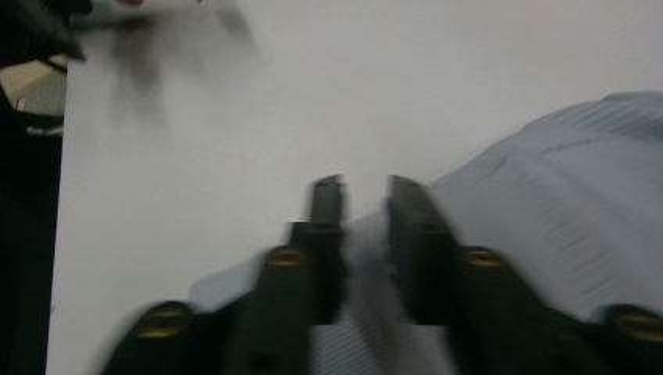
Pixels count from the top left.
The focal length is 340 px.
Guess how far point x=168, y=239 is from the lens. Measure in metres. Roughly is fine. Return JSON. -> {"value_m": 0.19}
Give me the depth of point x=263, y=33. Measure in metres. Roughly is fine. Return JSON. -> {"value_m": 0.30}
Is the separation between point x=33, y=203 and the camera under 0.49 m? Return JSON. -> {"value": true}
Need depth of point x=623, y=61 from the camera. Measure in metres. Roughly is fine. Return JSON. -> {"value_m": 0.24}
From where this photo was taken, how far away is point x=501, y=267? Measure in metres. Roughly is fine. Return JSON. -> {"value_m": 0.07}
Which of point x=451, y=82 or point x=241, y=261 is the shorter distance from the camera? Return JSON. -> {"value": "point x=241, y=261"}
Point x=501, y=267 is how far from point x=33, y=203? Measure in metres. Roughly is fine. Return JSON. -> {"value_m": 0.27}
